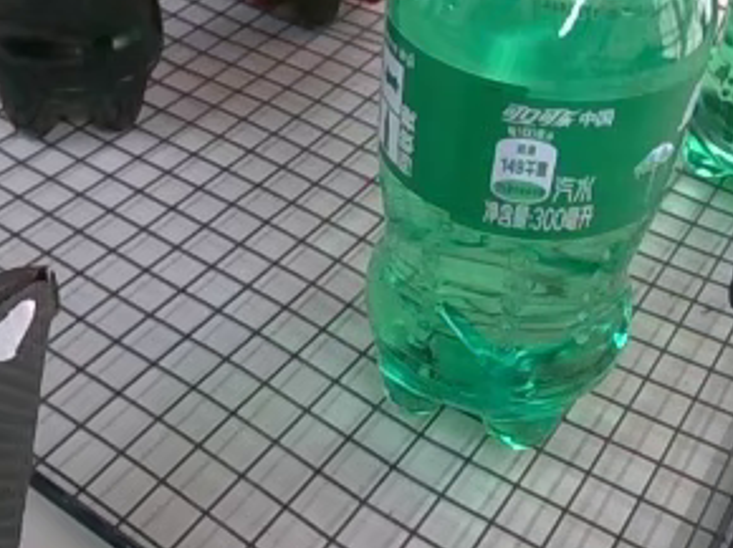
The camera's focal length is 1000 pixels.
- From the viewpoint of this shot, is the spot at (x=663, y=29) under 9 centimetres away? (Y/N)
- N.
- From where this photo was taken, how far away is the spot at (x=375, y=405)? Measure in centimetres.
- It's 26.1 centimetres away.
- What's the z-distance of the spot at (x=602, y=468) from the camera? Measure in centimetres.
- I'd estimate 25.5 centimetres.
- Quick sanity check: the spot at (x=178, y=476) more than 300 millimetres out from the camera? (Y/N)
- N.
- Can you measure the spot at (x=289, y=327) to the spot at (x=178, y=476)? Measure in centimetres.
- Straight line: 5.7 centimetres.
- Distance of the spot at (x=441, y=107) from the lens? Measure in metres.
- It's about 0.185 metres away.
